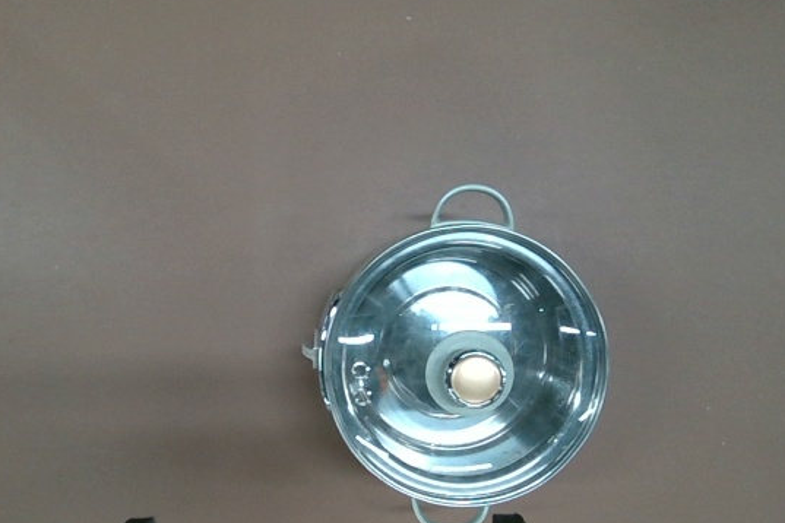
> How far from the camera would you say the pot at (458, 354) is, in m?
Approximately 0.437m
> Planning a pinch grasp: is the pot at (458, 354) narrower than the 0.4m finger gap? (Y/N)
Y
